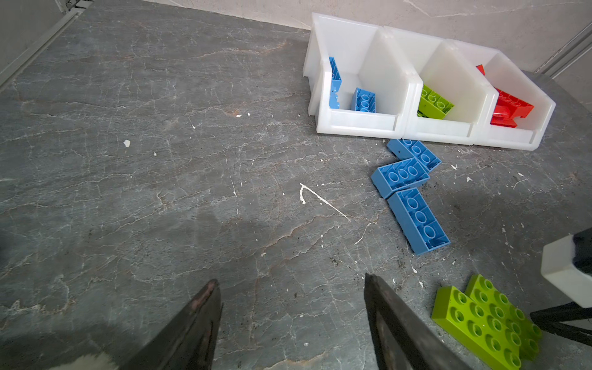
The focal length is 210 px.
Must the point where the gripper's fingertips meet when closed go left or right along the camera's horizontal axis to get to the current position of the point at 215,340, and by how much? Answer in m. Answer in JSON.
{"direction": "left", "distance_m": 0.033}

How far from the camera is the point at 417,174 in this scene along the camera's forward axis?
268 mm

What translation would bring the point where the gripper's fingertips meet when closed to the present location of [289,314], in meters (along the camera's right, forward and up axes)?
(-0.004, 0.083, -0.060)

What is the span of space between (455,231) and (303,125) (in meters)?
0.230

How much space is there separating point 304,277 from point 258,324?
0.052 m

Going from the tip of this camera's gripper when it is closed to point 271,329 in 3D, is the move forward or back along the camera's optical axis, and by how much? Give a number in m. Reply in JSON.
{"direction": "forward", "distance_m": 0.075}

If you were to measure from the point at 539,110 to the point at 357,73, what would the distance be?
0.284 metres

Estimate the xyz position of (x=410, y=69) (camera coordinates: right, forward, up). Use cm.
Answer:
(15.3, 27.5, 13.2)

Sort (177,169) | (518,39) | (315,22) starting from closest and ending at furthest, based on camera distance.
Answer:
(177,169) < (315,22) < (518,39)

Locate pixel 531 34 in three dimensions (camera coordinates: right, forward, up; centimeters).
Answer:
(61.3, 53.5, 34.0)

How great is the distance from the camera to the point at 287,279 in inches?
7.52

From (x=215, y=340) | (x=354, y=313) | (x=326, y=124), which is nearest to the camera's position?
(x=215, y=340)

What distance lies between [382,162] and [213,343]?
27.0cm

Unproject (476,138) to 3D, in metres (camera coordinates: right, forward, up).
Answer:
(0.262, 0.300, 0.049)

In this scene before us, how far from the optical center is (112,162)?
219 millimetres

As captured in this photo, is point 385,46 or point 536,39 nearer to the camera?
point 385,46

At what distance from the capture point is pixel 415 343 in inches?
2.35

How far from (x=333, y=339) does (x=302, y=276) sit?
0.170ft

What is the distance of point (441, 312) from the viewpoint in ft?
0.618

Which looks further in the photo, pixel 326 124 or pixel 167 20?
pixel 167 20

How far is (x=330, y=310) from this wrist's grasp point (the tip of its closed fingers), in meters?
0.113

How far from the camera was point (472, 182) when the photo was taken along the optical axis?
11.89 inches

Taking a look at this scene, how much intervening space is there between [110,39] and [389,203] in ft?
1.525

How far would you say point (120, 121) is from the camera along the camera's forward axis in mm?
247

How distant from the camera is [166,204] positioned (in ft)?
0.678

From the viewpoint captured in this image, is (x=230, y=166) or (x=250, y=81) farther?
(x=250, y=81)

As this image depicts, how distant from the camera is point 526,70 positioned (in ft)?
2.019
